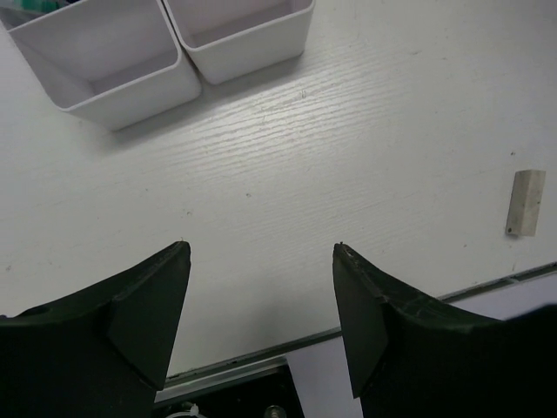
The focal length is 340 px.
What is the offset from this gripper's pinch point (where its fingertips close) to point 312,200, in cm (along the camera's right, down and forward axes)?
(4.0, -2.7, 14.7)

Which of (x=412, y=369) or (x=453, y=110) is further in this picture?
(x=453, y=110)

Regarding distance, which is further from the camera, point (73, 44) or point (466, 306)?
point (466, 306)

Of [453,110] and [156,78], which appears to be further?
[453,110]

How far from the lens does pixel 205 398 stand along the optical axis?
29.6 centimetres

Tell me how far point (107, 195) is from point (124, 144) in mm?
48

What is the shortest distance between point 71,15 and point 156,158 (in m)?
0.12

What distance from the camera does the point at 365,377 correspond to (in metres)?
0.10

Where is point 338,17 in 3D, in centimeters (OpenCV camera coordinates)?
(5.7, -16.7, 29.2)

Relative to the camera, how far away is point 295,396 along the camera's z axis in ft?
0.97

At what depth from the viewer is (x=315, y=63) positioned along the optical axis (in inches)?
11.53

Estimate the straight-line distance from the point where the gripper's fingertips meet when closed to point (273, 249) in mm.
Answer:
149

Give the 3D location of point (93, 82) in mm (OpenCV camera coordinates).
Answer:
(-153, -112, 291)

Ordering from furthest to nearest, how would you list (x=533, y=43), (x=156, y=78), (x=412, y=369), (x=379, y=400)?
(x=533, y=43), (x=156, y=78), (x=379, y=400), (x=412, y=369)

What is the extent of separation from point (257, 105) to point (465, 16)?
19.4cm

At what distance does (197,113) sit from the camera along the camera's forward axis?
296 millimetres

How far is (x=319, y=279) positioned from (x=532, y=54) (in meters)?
0.27

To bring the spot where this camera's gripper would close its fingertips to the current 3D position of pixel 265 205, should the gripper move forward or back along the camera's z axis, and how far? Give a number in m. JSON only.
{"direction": "forward", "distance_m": 0.147}

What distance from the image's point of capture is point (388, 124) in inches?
11.54

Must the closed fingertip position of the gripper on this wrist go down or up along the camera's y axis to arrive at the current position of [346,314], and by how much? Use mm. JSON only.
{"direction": "down", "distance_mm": 19}

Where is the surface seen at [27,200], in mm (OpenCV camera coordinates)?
(-218, -10, 301)

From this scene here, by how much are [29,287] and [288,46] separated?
0.31 meters

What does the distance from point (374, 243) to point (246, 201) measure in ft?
0.38

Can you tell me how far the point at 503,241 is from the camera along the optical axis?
294 millimetres

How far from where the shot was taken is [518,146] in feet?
0.96

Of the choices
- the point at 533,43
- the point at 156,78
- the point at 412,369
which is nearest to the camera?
the point at 412,369

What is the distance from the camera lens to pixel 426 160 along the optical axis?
0.29 m
